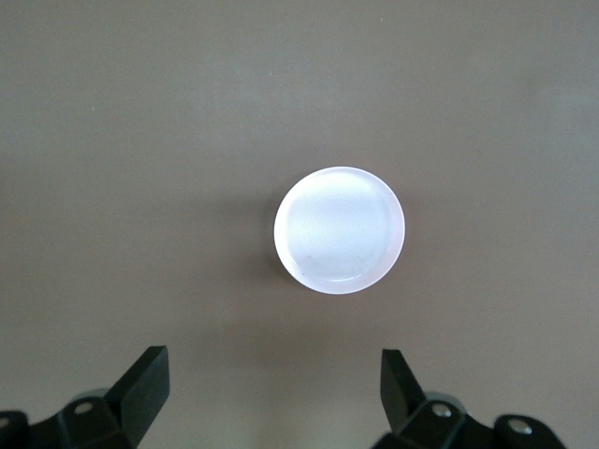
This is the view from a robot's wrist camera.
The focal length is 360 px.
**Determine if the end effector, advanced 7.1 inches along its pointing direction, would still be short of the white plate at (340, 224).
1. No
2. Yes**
2. Yes

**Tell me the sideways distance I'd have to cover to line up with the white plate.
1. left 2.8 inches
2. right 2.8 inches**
2. right 2.8 inches

